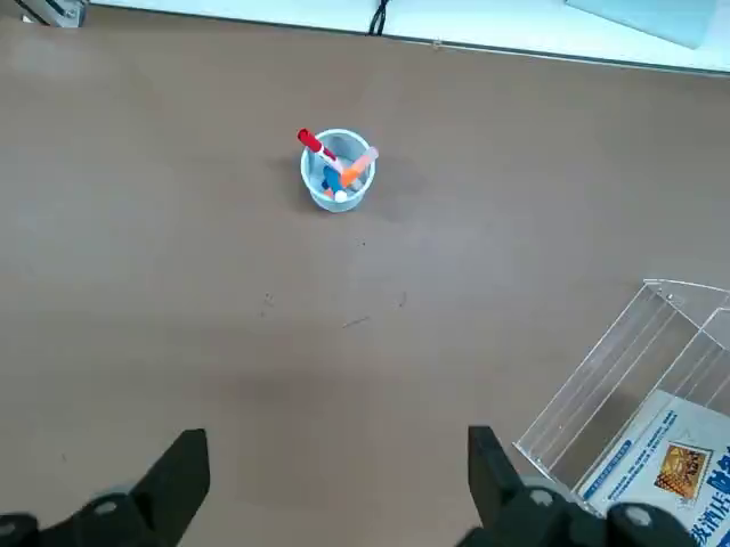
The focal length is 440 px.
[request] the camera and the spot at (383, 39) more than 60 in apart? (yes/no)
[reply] no
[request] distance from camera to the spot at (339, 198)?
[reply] 52.0 cm from the camera.
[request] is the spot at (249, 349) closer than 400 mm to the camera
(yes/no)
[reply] no
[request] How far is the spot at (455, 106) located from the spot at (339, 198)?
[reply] 25.9 cm
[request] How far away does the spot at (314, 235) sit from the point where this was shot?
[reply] 63.3 cm or so.
